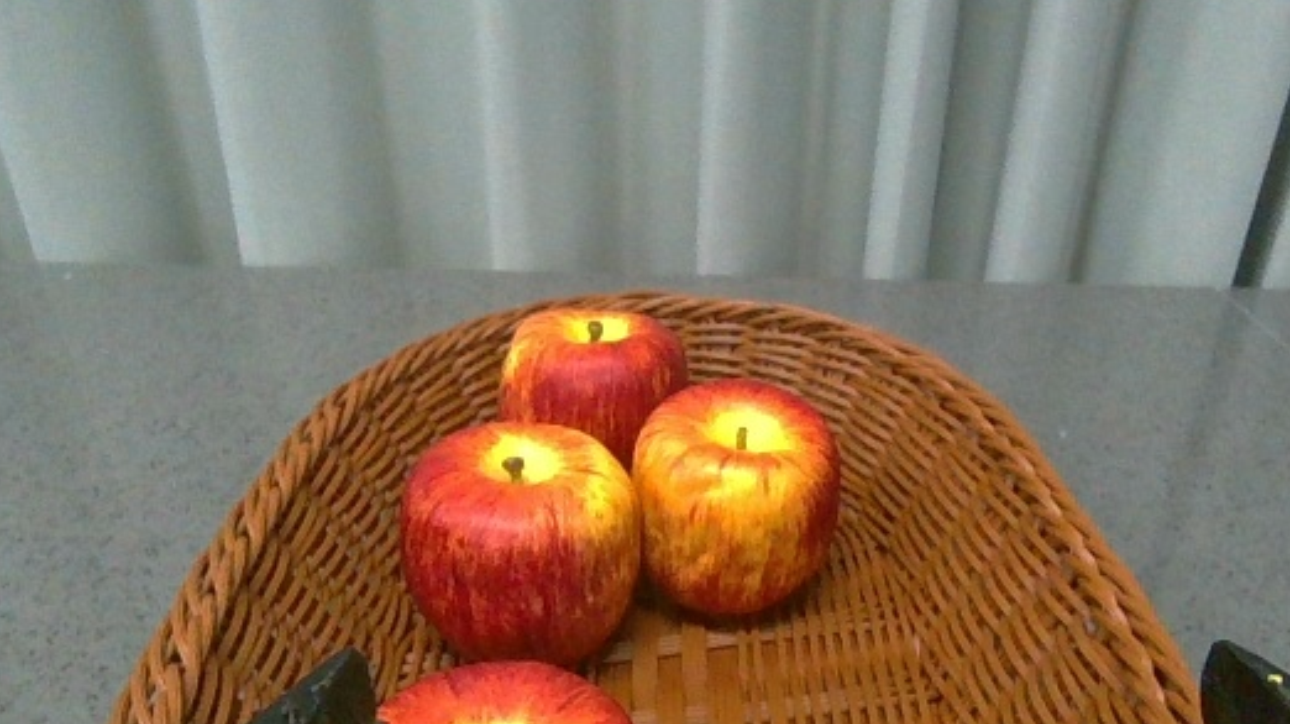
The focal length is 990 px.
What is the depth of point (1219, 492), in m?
0.417
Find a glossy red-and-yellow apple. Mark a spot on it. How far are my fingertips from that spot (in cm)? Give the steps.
Where the fingertips would meet: pixel (767, 660), depth ≈ 10.2 cm
Glossy red-and-yellow apple: pixel (520, 510), depth ≈ 26.5 cm
Ahead = object depth - fingertip depth = 26.5 - 10.2 = 16.3 cm
Right of the fingertips ≈ -5.2 cm
Down from the fingertips ≈ -0.6 cm
Total distance = sqrt(ahead^2 + right^2 + down^2) = sqrt(16.3^2 + (-5.2)^2 + (-0.6)^2) = 17.1 cm
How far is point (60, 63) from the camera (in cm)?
58.5
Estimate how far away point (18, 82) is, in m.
0.581
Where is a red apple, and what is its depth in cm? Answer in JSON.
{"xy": [735, 460], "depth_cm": 29.2}
